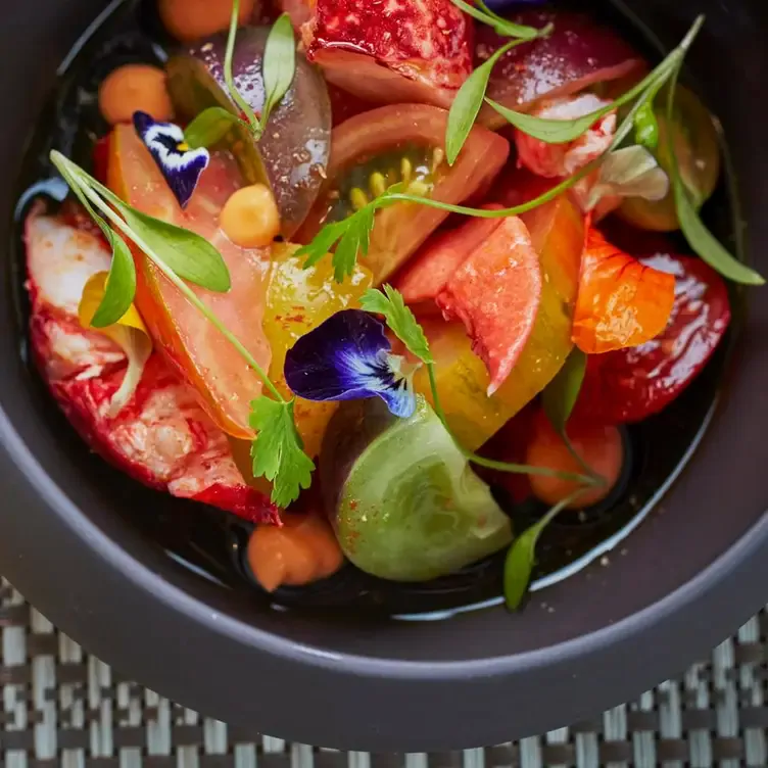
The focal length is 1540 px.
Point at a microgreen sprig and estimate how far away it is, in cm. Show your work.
Pixel: (216, 277)
Edges: (56, 151), (307, 485)
Span in the image = √((307 − 56)² + (485 − 151)²) = 418 px
Actual span ≈ 6.0 cm
Distance from the camera = focal length × actual span ÷ span in the image = 1540 × 6.0 ÷ 418 = 22.1 cm
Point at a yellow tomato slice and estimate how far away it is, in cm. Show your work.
Pixel: (538, 348)
Edges: (454, 432), (581, 216)
Span in the image = √((581 − 454)² + (432 − 216)²) = 251 px
Actual span ≈ 3.8 cm
Distance from the camera = focal length × actual span ÷ span in the image = 1540 × 3.8 ÷ 251 = 23.3 cm
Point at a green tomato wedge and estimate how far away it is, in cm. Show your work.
Pixel: (405, 494)
Edges: (332, 421), (473, 562)
Span in the image = √((473 − 332)² + (562 − 421)²) = 199 px
Actual span ≈ 3.0 cm
Distance from the camera = focal length × actual span ÷ span in the image = 1540 × 3.0 ÷ 199 = 23.2 cm
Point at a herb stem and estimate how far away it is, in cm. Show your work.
Pixel: (173, 278)
Edges: (56, 157), (285, 400)
Span in the image = √((285 − 56)² + (400 − 157)²) = 334 px
Actual span ≈ 4.7 cm
Distance from the camera = focal length × actual span ÷ span in the image = 1540 × 4.7 ÷ 334 = 21.7 cm
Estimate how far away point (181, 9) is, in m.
0.248
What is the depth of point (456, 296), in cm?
23.0
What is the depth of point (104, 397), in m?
0.237
